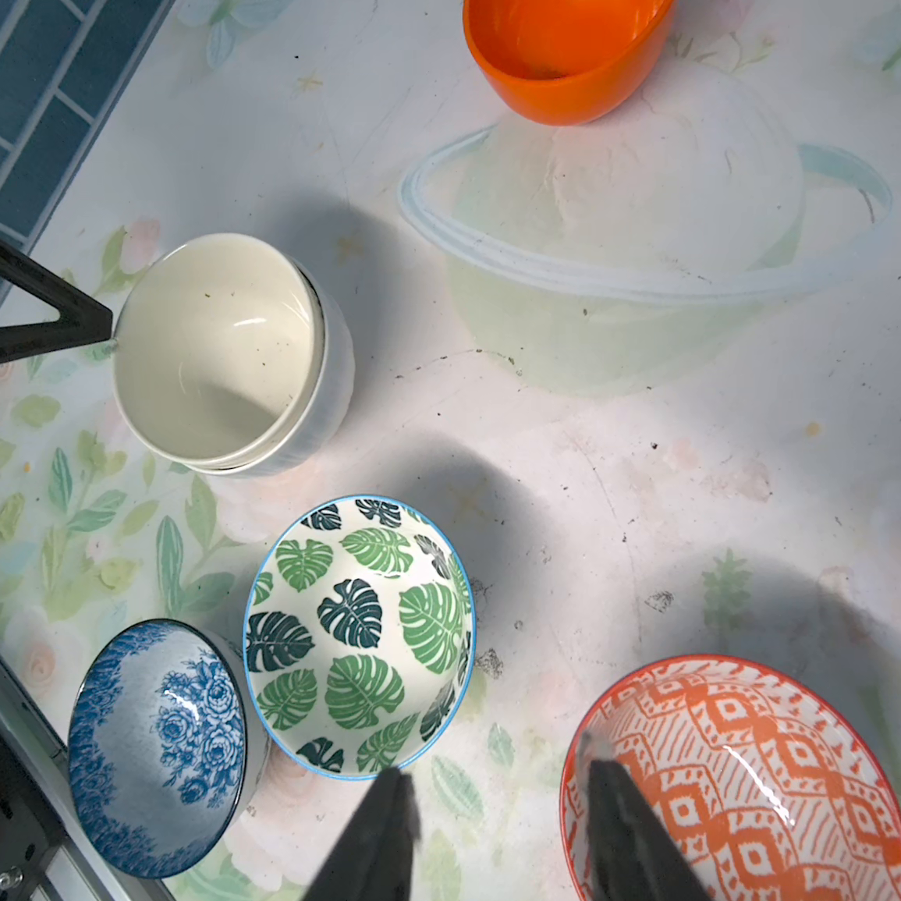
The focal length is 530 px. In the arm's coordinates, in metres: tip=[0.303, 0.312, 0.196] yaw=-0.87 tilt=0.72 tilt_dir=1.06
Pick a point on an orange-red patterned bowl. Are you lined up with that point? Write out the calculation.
Orange-red patterned bowl: pixel (750, 801)
Spot straight below the gripper: (593, 666)
Error right in the picture: about 0.067 m
Error up in the picture: about -0.049 m
Picture right, in the arm's axes = (cos(yaw), sin(yaw)) = (cos(-0.87), sin(-0.87)) = (0.645, -0.764)
Picture up, in the arm's axes = (-sin(yaw), cos(yaw)) = (0.764, 0.645)
Move = error right * picture right + error up * picture up = 0.067 * (0.645, -0.764) + (-0.049) * (0.764, 0.645) = (0.006, -0.083) m
Goal = tip + move = (0.303, 0.312) + (0.006, -0.083) = (0.309, 0.229) m
Length of the move = sqrt(0.006^2 + (-0.083)^2) = 0.083 m
Lined up (within 0.02 m)? 0.083 >= 0.02, so no
